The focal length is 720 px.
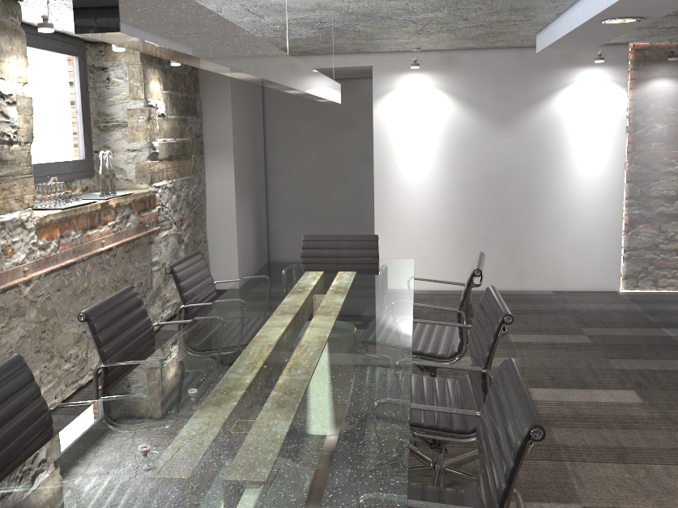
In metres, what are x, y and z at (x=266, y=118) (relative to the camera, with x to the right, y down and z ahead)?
(-0.80, -1.49, 7.87)

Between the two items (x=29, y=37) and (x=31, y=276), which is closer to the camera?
(x=31, y=276)

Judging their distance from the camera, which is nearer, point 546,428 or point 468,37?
point 546,428

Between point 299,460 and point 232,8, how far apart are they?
2913 mm

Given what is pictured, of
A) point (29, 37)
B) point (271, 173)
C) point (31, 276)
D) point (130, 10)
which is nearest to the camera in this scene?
point (130, 10)

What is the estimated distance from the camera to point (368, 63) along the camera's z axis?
249 inches

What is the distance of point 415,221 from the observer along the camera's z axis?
6519 mm

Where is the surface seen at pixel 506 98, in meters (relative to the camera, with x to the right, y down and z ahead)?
(1.46, -1.36, 6.25)

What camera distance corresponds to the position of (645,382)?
13.7 ft

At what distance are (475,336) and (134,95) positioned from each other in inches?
136

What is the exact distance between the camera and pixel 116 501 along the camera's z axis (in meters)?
1.52

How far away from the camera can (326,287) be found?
3.54 m

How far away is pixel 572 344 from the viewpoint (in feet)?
16.1

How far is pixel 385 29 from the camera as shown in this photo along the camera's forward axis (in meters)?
4.87

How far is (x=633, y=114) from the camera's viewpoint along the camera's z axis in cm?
595

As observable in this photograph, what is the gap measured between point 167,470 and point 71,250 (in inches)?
105

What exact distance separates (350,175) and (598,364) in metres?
4.01

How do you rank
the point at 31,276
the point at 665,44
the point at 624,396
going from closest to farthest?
the point at 31,276 → the point at 624,396 → the point at 665,44

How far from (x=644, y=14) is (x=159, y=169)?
138 inches

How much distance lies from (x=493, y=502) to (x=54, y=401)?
9.71ft

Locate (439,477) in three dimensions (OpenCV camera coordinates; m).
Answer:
(0.39, 0.87, 2.82)

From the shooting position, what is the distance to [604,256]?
6.39 m

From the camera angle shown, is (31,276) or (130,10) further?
(31,276)
